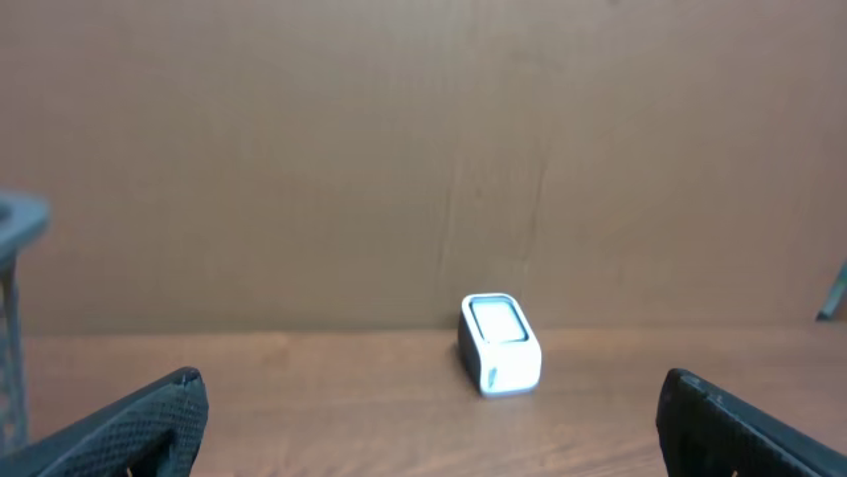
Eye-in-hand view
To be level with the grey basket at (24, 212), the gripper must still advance 6.8 inches.
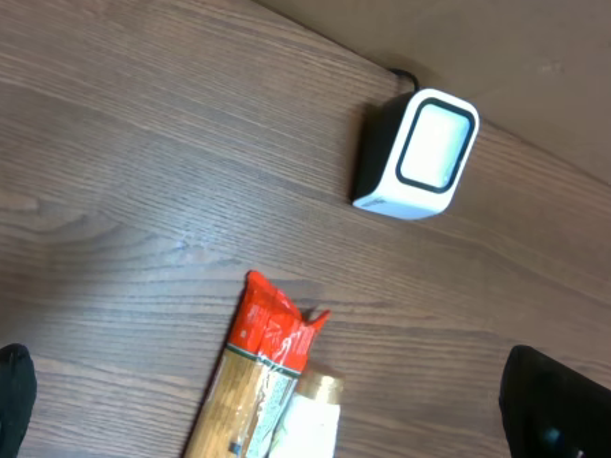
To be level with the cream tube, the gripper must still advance 7.9 inches.
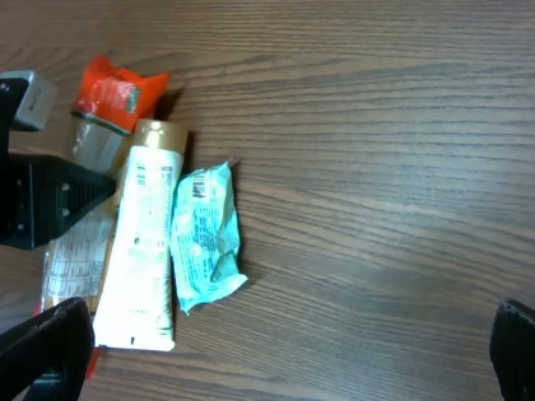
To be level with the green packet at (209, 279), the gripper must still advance 7.9 inches.
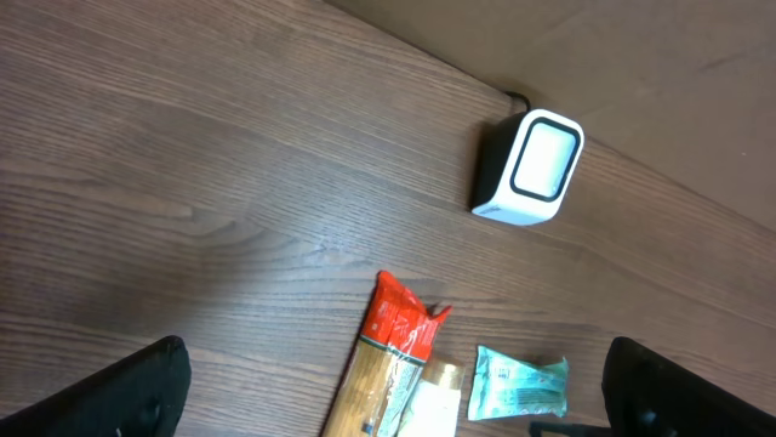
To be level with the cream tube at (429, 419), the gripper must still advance 7.9 inches.
